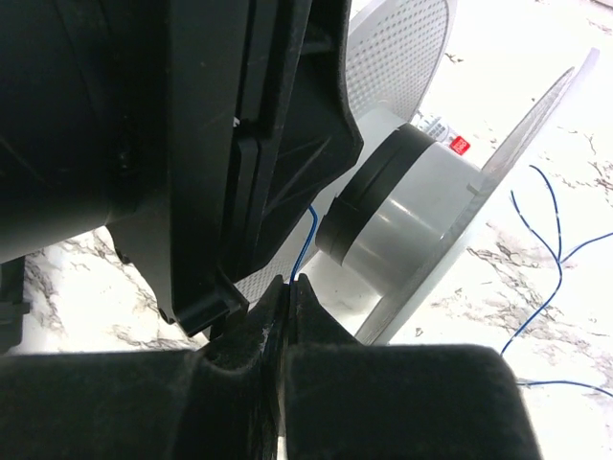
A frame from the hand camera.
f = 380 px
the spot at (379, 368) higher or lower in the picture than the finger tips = lower
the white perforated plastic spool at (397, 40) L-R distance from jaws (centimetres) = 3.9 right
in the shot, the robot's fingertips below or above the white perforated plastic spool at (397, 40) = below
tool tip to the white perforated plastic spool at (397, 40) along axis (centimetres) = 6.2
